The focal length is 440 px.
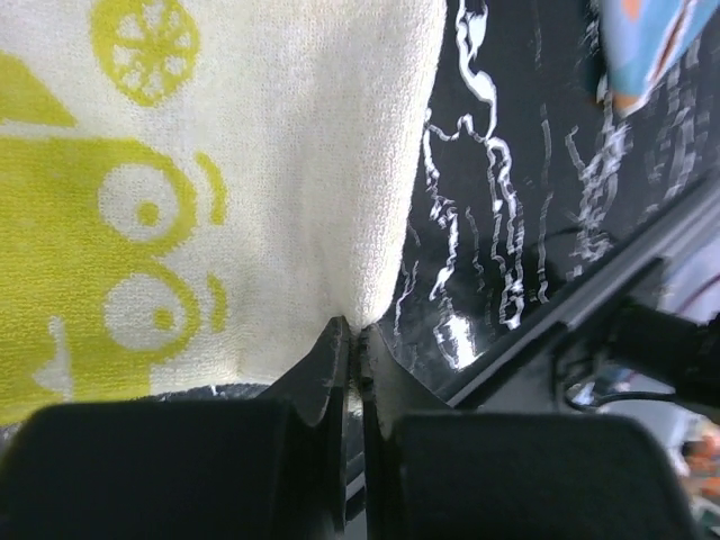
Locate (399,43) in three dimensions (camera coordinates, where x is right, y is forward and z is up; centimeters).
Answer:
(1.1, 12.4, 6.6)

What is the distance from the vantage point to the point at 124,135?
13.1 cm

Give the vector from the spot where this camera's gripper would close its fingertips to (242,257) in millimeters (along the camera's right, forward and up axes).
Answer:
(-40, 4, 25)

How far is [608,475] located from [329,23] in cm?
13.8

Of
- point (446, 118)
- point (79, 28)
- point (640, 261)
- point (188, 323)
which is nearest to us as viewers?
point (79, 28)

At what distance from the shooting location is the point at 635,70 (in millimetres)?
288

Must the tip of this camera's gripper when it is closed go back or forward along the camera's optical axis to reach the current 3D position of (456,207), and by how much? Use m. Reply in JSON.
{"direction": "forward", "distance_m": 0.097}

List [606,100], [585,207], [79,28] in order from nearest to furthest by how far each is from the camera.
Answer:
[79,28] → [606,100] → [585,207]

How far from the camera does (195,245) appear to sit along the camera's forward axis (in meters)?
0.15

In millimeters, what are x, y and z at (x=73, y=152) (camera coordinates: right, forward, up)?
(-84, 126, 35)

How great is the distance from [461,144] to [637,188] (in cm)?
23.8

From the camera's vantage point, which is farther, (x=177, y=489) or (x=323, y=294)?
(x=323, y=294)

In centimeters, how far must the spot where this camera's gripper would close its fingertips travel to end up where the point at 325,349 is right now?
3.8

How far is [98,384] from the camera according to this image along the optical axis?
5.79 inches

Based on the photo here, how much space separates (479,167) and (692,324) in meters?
0.26

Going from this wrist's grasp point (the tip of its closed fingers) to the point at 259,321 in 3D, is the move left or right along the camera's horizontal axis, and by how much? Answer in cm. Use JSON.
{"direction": "left", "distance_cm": 3.5}

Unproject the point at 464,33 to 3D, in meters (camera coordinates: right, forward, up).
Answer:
(0.050, 0.213, 0.118)

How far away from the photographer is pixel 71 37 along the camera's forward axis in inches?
4.65

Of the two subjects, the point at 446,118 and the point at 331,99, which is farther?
the point at 446,118

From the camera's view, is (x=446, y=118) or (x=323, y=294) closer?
(x=323, y=294)

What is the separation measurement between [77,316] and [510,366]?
296mm

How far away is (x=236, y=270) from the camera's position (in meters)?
0.15

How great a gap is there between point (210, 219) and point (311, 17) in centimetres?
7.1

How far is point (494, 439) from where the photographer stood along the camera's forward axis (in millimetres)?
36

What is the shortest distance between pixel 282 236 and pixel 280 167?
2.4 cm

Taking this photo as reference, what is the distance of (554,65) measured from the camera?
0.26m

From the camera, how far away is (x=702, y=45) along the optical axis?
37.6 cm
